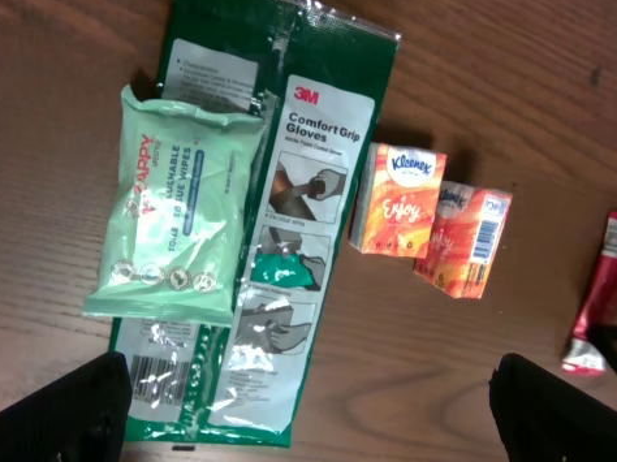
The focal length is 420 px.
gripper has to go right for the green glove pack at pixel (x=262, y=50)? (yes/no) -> no
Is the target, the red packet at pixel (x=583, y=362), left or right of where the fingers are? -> right
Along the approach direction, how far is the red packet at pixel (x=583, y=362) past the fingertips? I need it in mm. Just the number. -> 237
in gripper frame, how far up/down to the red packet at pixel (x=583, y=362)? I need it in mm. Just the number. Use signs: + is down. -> 222
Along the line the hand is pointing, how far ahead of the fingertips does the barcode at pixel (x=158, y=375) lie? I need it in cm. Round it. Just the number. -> 13
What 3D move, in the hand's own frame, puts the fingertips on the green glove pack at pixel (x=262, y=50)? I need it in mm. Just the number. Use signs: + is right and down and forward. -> (-27, -57, 202)
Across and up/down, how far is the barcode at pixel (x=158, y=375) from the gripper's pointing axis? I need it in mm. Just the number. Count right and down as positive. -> (-97, 134)
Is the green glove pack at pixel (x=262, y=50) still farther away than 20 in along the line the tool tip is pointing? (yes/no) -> no
